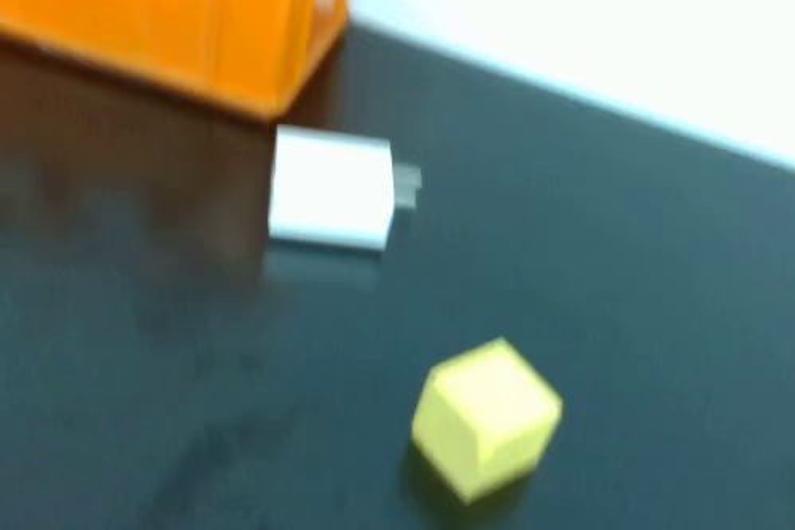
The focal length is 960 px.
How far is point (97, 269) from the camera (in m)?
0.396
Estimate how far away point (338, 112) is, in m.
0.533
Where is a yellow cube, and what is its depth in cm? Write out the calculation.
Pixel: (486, 414)
Opposite edges: (428, 462), (538, 374)
Apparent size = √((538 − 428)² + (462 − 374)²) = 141 px
Actual size ≈ 5.4 cm
Distance from the camera = focal length × actual size / apparent size = 960 × 5.4 / 141 = 36.8 cm
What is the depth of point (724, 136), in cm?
64.4
